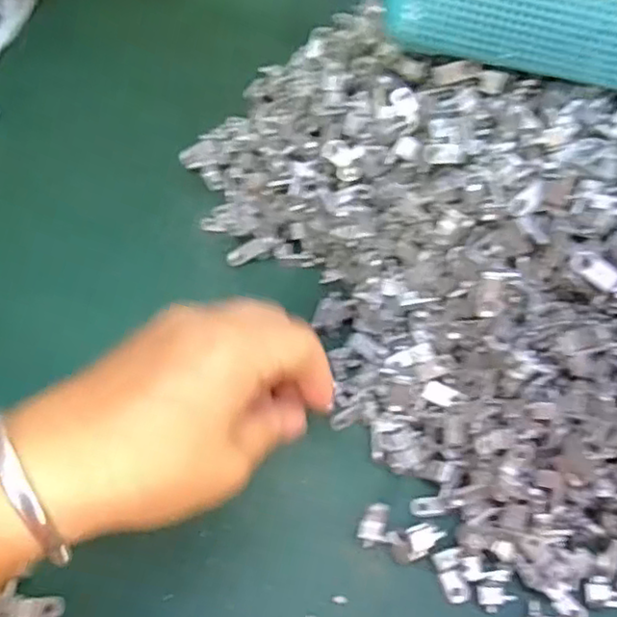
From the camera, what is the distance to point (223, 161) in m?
0.430

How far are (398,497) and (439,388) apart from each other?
0.059 metres

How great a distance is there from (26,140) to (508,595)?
16.11 inches

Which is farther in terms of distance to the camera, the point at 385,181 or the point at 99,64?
the point at 99,64

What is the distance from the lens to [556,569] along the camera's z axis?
277 mm

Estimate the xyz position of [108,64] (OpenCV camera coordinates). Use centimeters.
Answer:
(-14.7, -18.0, 50.8)

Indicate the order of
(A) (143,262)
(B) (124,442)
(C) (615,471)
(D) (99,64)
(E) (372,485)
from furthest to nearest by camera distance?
(D) (99,64), (A) (143,262), (E) (372,485), (C) (615,471), (B) (124,442)

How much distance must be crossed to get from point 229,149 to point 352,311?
0.150m

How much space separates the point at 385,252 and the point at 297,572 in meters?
0.173

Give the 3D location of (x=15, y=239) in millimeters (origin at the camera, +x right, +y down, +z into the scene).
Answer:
(-173, -40, 403)

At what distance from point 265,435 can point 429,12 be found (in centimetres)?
21.9

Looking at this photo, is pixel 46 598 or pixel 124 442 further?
pixel 46 598

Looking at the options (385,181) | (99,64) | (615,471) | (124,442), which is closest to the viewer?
(124,442)

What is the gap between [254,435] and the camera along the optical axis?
0.244m

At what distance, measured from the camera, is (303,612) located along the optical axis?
28.2cm

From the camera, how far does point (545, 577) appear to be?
27.7cm

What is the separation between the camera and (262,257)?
0.390 meters

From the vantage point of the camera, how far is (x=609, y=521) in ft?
0.959

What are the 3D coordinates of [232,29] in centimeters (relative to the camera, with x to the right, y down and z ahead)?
(-5.8, -22.2, 53.6)

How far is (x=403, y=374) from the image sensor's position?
1.073ft

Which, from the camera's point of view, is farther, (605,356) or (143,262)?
(143,262)

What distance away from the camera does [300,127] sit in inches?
15.22

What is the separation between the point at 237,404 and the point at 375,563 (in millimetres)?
125
